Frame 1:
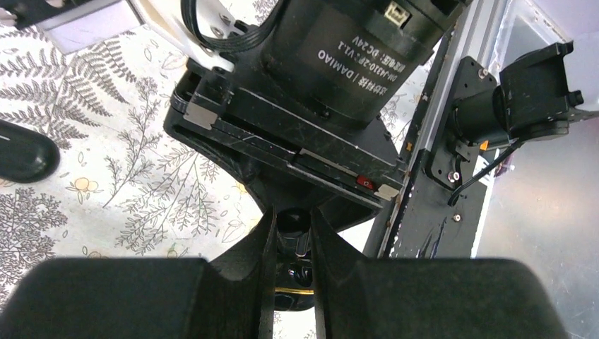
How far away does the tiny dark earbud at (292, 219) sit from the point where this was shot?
0.150m.
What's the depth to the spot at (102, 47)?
0.266m.
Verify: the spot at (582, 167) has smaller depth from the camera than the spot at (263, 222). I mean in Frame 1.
No.
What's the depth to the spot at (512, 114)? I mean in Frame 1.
0.321m.
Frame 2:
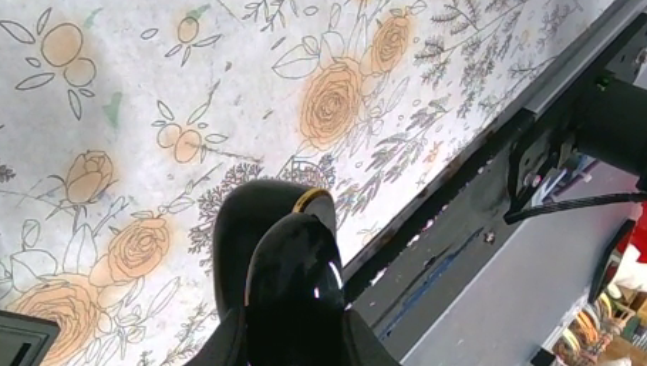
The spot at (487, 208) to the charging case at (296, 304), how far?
0.357m.
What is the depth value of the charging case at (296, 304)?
0.130m.
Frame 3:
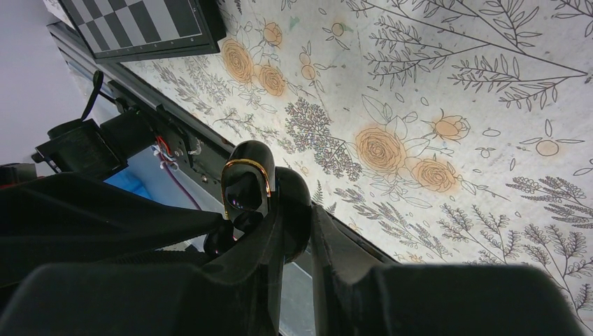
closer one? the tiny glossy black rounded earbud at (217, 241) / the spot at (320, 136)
The tiny glossy black rounded earbud at (217, 241).
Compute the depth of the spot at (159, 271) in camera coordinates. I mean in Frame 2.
0.240m.
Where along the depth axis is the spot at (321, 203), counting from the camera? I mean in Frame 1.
0.146m.
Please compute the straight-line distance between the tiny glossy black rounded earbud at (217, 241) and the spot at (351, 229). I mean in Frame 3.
0.198m.
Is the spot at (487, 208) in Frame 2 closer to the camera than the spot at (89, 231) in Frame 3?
No.
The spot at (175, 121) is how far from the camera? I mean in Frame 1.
0.107m.
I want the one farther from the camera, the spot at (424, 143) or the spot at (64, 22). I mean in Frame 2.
The spot at (424, 143).
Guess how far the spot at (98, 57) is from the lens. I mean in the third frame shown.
0.421m.
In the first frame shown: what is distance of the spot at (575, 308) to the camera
0.466m.
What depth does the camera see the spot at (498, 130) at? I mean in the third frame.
0.162m.
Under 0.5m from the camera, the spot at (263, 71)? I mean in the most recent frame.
Yes.
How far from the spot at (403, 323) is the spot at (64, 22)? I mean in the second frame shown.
0.333m.
